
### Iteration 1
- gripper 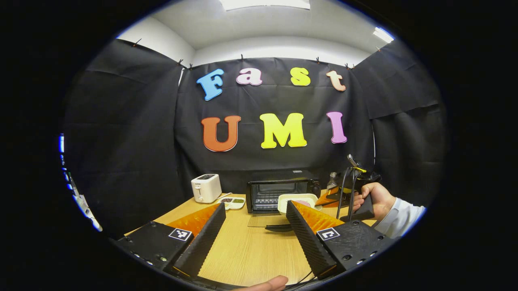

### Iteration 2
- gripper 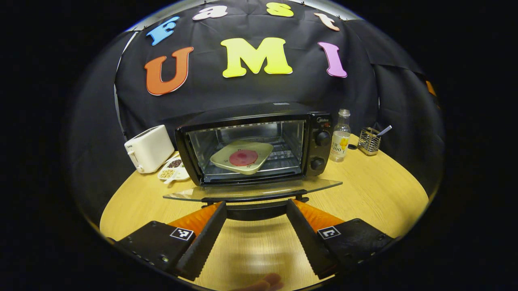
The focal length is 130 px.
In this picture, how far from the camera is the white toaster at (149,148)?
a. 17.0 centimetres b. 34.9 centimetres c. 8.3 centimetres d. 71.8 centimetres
b.
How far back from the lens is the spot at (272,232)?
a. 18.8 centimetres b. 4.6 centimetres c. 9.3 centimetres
a.
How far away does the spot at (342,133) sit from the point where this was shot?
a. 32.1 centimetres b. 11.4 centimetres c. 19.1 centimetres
a.
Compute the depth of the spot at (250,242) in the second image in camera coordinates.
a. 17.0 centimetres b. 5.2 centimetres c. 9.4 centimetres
a.
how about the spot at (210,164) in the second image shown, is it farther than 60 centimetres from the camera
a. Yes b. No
b.
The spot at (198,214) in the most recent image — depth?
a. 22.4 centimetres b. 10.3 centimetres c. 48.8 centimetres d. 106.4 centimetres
b.
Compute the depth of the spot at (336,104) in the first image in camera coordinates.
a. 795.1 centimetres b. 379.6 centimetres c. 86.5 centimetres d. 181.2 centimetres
c.
